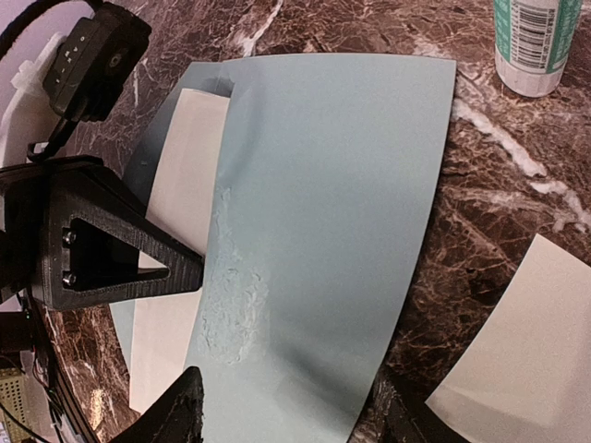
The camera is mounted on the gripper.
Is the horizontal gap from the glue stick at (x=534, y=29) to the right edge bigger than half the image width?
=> no
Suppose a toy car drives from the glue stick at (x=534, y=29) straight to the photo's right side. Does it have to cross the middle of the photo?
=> no
